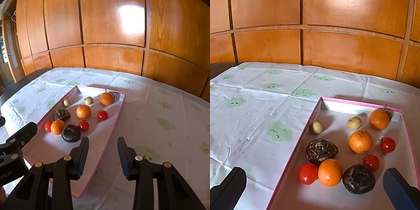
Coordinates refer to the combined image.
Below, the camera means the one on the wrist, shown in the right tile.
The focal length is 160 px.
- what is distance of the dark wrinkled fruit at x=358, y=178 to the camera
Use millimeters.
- The depth is 202 mm.
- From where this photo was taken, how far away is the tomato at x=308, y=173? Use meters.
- Depth: 0.212 m.
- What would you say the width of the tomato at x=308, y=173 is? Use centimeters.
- About 2.7 cm, judging by the image.
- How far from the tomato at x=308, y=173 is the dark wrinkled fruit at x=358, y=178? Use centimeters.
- About 6.8 cm.
